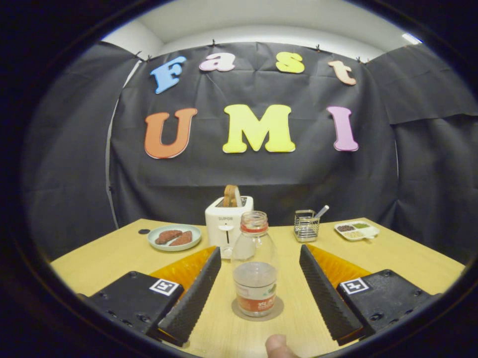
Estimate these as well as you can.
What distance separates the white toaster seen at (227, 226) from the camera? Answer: about 0.364 meters
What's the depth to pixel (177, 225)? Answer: about 0.586 meters
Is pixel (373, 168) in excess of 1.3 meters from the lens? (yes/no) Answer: no
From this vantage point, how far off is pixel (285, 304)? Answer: about 0.203 meters
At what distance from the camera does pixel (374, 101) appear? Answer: about 0.670 meters
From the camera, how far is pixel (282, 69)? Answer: about 0.744 meters
